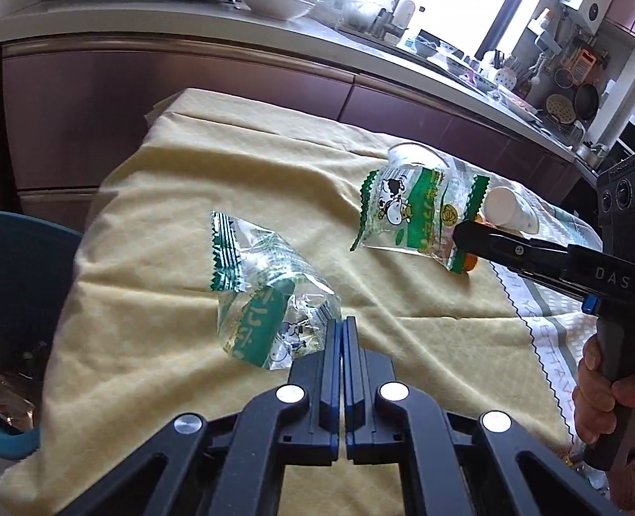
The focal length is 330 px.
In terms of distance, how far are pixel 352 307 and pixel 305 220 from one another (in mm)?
85

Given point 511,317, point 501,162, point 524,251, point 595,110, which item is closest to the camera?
point 524,251

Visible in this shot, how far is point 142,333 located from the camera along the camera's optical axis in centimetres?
15.2

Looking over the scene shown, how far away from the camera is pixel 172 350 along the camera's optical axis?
154 millimetres

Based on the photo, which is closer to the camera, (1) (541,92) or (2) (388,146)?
(2) (388,146)

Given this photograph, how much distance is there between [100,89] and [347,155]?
45.0 cm

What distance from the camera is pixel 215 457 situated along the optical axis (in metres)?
0.063

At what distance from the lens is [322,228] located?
26.5cm

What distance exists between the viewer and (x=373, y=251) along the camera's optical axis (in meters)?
0.265

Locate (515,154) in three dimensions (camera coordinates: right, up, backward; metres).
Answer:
(0.732, 0.381, -1.026)

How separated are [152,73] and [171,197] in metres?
0.388

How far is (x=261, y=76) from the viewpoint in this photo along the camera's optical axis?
0.535m

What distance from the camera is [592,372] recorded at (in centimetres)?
14.9

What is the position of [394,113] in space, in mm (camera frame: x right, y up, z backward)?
(178, 339, -707)

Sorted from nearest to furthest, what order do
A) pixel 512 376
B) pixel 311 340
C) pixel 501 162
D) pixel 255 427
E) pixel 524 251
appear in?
pixel 255 427
pixel 311 340
pixel 524 251
pixel 512 376
pixel 501 162

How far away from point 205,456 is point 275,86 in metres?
0.623

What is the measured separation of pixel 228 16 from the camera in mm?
442

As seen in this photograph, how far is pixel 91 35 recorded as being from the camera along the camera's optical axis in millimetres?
345

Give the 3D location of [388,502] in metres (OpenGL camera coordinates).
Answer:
(0.034, -0.127, -0.133)

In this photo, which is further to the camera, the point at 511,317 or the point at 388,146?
the point at 388,146

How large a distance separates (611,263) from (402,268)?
16.1 centimetres

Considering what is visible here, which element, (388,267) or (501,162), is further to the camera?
(501,162)

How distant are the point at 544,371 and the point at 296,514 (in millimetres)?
248
